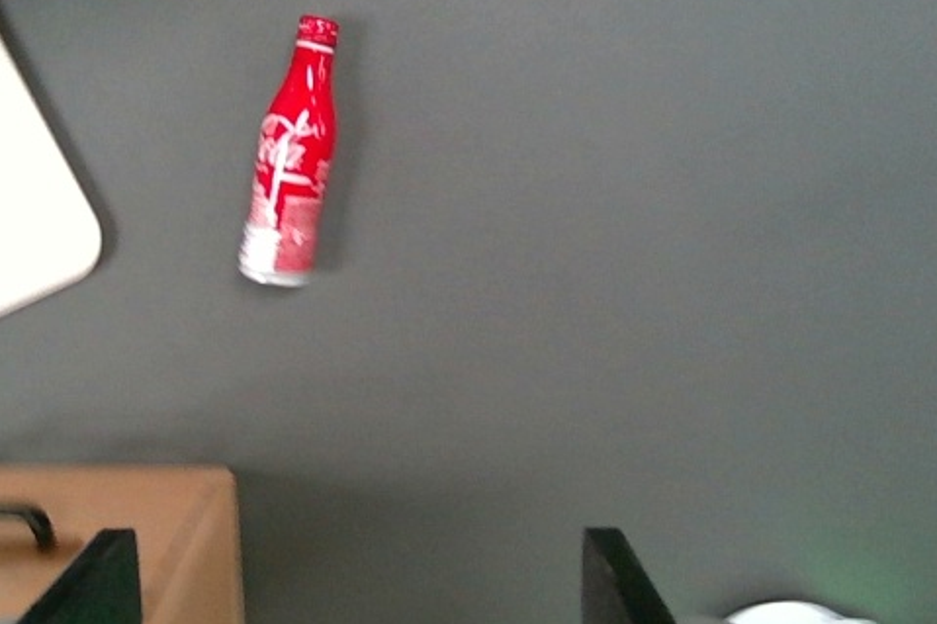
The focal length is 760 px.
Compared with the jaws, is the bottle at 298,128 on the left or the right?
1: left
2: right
1
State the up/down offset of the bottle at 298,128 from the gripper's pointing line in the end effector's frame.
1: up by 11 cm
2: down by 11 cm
1
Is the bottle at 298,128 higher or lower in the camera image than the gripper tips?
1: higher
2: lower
1
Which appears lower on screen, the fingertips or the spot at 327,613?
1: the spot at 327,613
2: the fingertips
1
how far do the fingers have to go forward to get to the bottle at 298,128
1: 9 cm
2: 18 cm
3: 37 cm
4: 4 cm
3
